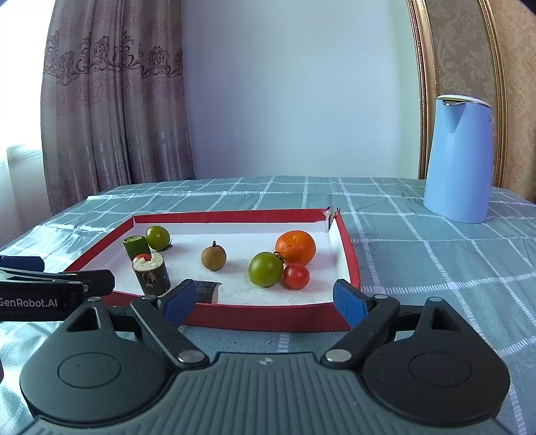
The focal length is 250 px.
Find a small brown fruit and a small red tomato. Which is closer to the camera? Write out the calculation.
Small brown fruit: at (213, 256), depth ~ 27.4 cm
Small red tomato: at (296, 275), depth ~ 23.6 cm
Depths: 23.6 < 27.4
Answer: small red tomato
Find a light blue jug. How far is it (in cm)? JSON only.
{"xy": [460, 166], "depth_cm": 33.8}
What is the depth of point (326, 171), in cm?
113.3
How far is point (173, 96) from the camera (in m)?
1.250
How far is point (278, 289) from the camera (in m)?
0.245
